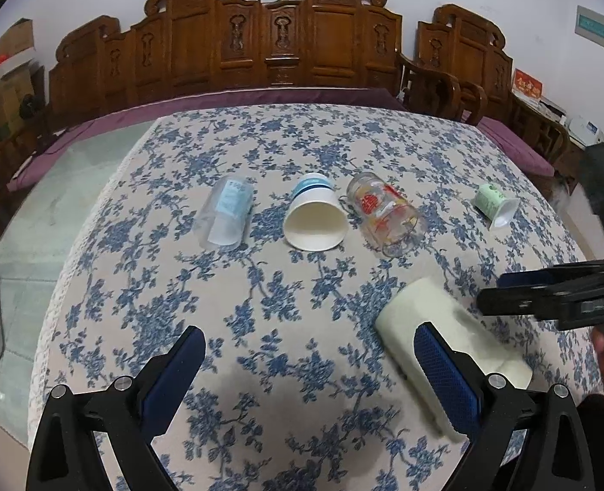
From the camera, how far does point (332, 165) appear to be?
437 mm

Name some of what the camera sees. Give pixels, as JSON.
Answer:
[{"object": "cup", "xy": [449, 339]}, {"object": "printed glass", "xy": [386, 214]}]

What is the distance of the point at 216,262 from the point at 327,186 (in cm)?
15.8

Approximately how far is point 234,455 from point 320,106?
723 mm

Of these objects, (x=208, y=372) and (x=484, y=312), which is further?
(x=208, y=372)

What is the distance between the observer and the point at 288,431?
18.3 centimetres

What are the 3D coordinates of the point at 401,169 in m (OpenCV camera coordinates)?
(0.181, -0.140, 0.444)

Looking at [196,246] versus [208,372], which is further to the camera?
[196,246]

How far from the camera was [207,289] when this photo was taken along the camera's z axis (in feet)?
0.89

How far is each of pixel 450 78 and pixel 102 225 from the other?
1034mm

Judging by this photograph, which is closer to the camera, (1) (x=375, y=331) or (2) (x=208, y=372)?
(2) (x=208, y=372)

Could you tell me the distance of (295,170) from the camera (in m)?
0.42

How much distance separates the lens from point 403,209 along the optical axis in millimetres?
275

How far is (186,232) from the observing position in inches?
12.81

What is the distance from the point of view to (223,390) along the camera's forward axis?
0.668 ft

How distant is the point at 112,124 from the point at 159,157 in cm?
86.4

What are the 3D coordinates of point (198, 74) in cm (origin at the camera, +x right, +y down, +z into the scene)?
(-52.2, -85.9, 104.8)

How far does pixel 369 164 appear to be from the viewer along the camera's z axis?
447 millimetres
